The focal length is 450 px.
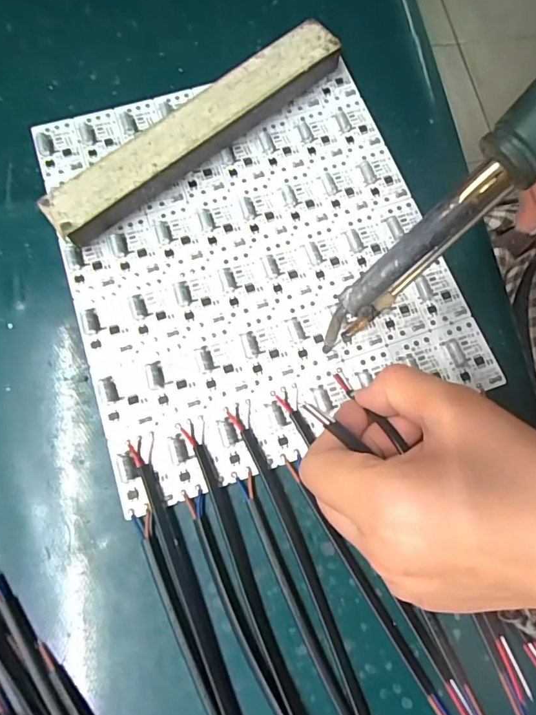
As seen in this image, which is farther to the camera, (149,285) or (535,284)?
(535,284)

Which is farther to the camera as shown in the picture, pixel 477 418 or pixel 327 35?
pixel 327 35

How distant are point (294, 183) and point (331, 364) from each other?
115 mm

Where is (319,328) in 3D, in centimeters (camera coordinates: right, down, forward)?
(2.8, -1.6, 24.7)

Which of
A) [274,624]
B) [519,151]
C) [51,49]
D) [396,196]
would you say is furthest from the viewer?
[51,49]

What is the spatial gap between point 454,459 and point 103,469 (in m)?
0.163

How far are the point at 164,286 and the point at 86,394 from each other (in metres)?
0.071

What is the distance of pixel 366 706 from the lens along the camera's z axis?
0.198m

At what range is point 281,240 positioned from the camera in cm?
26.1

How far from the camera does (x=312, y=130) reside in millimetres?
281

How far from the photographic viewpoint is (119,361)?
240 millimetres

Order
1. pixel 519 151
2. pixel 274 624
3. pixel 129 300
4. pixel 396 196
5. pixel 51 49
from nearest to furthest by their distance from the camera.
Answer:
1. pixel 519 151
2. pixel 274 624
3. pixel 129 300
4. pixel 396 196
5. pixel 51 49

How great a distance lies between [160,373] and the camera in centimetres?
23.7

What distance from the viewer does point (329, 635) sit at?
0.678 feet

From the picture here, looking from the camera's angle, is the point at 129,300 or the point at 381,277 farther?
the point at 129,300

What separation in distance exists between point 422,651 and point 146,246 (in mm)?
246

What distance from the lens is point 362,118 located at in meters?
0.283

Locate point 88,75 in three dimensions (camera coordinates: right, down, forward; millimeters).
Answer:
(-117, -183, 290)

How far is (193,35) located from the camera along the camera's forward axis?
302mm

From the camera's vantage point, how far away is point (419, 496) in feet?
0.512

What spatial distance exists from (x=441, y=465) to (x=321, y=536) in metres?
0.081

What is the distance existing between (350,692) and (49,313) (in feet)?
0.772

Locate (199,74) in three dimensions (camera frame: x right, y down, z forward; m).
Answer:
(-0.046, -0.188, 0.294)
